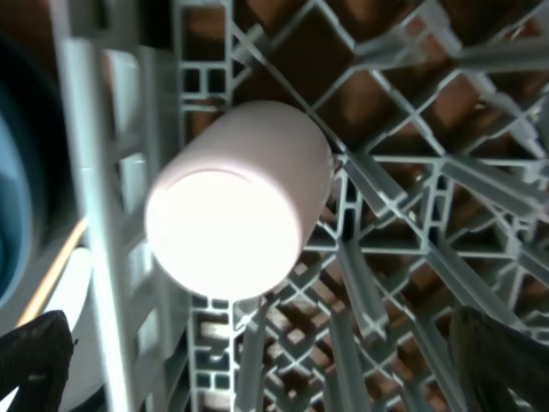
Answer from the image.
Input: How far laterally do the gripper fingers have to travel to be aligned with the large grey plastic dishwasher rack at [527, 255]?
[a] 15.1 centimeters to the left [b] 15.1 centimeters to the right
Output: [b] 15.1 centimeters to the right
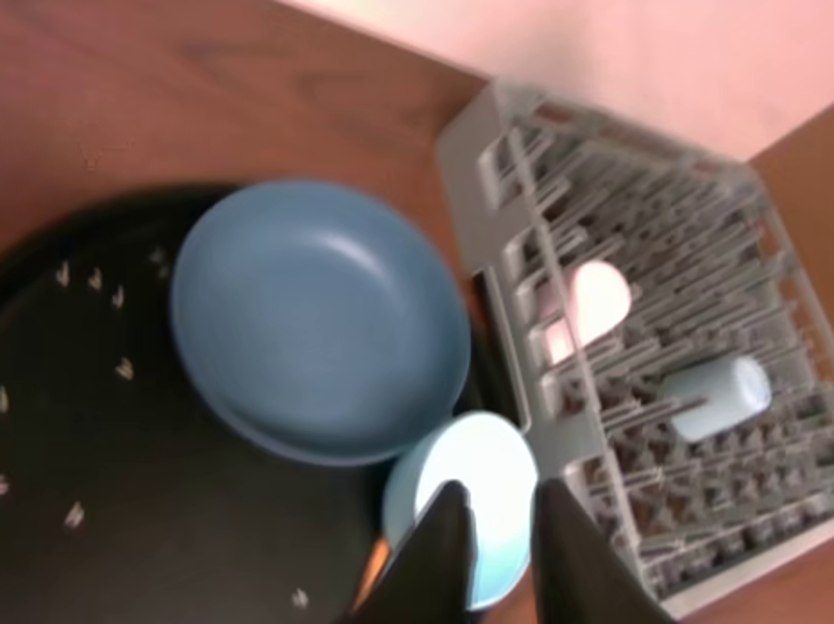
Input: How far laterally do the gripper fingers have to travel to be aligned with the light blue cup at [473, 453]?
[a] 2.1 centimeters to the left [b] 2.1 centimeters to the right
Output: [a] 2.1 centimeters to the left
